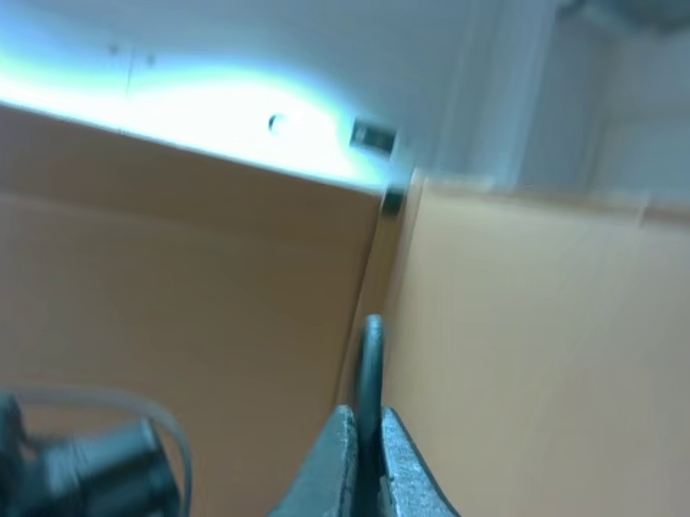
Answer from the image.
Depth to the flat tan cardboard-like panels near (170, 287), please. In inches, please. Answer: Around 32.9 inches.
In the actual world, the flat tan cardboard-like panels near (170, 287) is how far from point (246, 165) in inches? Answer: Around 10.1 inches.
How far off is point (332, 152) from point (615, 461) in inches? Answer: I get 82.0 inches.
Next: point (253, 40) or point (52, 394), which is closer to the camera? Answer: Pretty sure it's point (52, 394).
